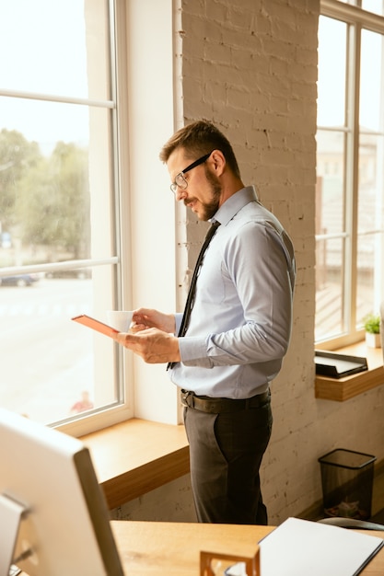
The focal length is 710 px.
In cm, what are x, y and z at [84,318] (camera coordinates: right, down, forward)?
(-28, 8, 185)

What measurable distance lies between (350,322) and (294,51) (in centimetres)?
168

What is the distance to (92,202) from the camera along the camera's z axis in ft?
8.82

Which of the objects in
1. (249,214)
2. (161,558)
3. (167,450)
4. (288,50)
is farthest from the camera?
(288,50)

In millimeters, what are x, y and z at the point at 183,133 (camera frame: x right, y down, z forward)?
(-25, -472, 2180)

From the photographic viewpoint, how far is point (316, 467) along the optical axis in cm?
362

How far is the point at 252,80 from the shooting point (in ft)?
9.73

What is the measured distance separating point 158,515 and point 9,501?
171 cm

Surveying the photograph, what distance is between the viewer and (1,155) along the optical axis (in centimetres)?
233

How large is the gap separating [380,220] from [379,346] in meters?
0.82

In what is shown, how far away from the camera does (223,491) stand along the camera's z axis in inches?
86.5

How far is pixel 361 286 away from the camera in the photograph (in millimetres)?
4309

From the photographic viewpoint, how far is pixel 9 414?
1.09 m

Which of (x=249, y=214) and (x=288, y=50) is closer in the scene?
(x=249, y=214)

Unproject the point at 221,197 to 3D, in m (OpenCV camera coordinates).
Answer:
(0.09, -0.29, 2.25)

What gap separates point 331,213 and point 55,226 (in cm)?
195

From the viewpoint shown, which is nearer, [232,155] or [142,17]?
[232,155]

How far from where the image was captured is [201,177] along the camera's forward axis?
2.22m

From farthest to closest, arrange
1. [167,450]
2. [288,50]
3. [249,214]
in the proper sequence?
[288,50] > [167,450] > [249,214]

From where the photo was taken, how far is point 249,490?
2.24m

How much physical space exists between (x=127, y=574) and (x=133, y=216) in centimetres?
163

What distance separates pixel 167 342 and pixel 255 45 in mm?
1522

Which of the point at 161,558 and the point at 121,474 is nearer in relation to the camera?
the point at 161,558
